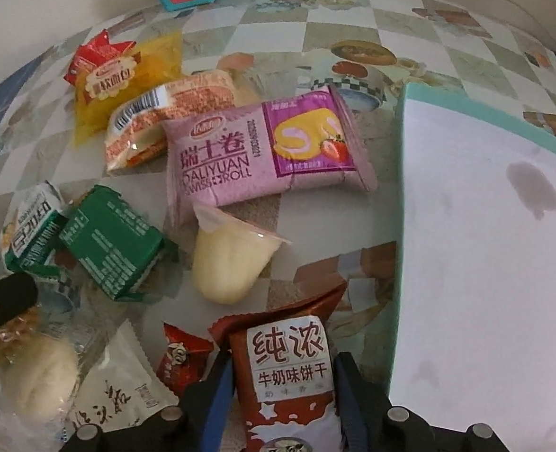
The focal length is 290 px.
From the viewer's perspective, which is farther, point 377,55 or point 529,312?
point 377,55

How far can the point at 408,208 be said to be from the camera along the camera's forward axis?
14.8 cm

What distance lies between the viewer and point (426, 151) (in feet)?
0.528

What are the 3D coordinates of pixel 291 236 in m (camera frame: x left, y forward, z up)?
(-0.007, 0.150, -0.005)

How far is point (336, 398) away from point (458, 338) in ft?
0.243

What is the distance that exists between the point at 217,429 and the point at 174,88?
0.170 meters

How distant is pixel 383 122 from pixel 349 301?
0.119m

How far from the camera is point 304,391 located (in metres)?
0.098

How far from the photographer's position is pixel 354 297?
5.33 inches

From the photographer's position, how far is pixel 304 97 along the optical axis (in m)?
0.138

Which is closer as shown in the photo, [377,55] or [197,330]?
[197,330]

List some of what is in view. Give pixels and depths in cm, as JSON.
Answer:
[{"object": "pink pillow-shaped swiss roll packet", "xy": [262, 151], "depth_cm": 13.3}, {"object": "shallow white tray", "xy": [401, 213], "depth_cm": 11.9}, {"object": "soft translucent jelly cup", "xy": [228, 260], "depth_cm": 11.6}, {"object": "glossy brown-and-white milk biscuit packet", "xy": [292, 386], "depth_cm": 10.0}]

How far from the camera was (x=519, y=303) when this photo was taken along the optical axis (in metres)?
0.120

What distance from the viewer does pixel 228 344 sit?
0.367ft

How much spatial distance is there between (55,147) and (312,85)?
234 millimetres

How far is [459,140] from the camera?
0.163 meters

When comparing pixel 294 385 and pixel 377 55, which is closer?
pixel 294 385

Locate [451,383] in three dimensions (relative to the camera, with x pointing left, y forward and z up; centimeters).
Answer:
(-8.8, 11.1, -7.4)
